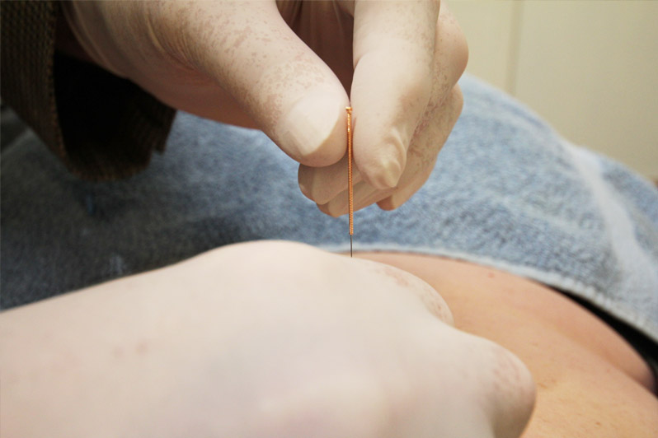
Prompt: Distance of the acupuncture needle from the lens?
1) 46.6 cm
2) 21.4 cm
3) 31.6 cm
4) 68.8 cm
Response: 2

